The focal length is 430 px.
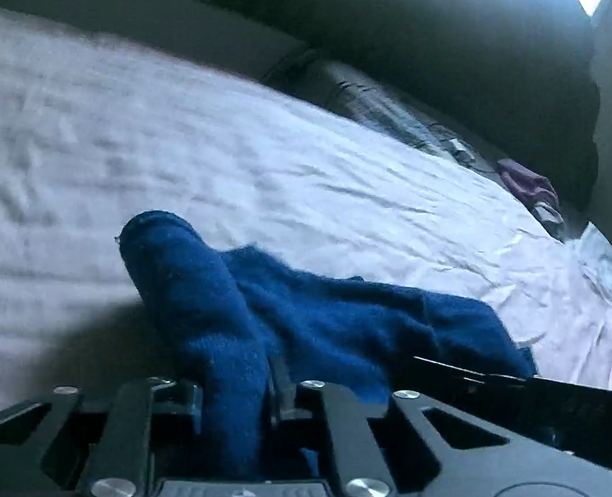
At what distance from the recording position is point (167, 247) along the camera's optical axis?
0.16 metres

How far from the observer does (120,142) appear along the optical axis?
0.919 feet

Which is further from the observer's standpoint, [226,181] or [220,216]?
[226,181]

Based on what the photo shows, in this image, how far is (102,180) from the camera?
239mm

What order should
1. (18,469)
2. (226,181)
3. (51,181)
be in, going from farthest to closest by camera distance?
(226,181)
(51,181)
(18,469)

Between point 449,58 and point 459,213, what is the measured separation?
3.655 feet

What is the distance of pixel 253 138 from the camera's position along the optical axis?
0.39 m

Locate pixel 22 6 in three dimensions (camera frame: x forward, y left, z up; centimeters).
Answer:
(96.5, 84.2, 77.3)

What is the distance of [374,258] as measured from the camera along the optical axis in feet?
1.10

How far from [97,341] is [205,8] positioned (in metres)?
1.26

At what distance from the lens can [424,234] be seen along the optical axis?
0.43 meters

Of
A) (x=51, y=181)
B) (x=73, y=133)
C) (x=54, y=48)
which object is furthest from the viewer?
(x=54, y=48)

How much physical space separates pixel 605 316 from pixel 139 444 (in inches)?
30.46

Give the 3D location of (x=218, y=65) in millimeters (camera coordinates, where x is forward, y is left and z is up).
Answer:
(1264, 262, 586)

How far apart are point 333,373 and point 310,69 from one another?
1.17 meters

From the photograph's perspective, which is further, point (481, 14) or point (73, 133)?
point (481, 14)

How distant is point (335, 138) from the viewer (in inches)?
20.53

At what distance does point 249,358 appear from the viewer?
13.1cm

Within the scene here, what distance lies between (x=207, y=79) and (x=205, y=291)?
0.40 metres

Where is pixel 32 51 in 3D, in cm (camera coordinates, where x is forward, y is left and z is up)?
(32.6, 25.9, 19.9)

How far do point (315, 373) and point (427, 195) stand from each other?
0.42 meters

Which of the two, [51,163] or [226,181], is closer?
[51,163]

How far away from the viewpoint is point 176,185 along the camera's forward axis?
0.27m
